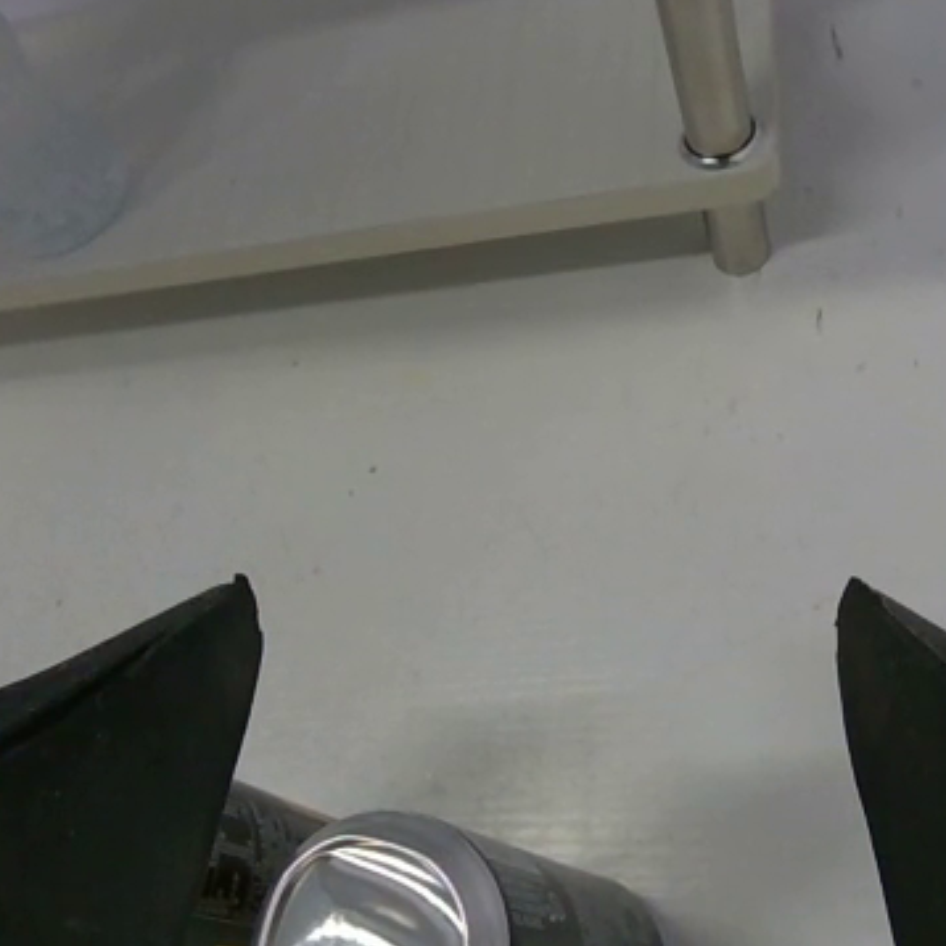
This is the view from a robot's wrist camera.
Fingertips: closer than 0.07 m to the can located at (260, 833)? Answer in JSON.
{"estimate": false}

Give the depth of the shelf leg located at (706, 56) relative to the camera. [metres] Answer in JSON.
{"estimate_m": 0.344}

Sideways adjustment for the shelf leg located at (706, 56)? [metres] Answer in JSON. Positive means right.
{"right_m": 0.046}

